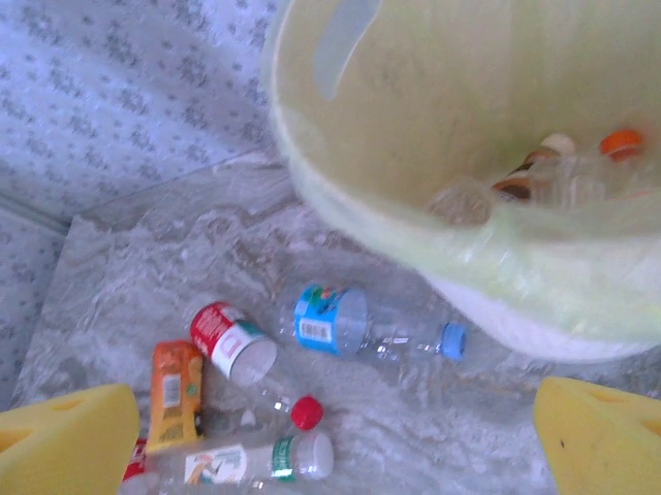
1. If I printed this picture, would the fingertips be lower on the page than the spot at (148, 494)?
No.
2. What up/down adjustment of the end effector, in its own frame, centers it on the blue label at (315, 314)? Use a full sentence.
For the arm to point straight at the blue label at (315, 314), its up/down shift in the gripper frame is 15.9 cm down.
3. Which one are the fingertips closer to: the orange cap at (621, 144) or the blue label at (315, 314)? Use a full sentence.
Weighing the orange cap at (621, 144) against the blue label at (315, 314), the one closer to the hand is the blue label.
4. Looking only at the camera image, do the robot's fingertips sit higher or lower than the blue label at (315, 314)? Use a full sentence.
The robot's fingertips are lower in the camera image.
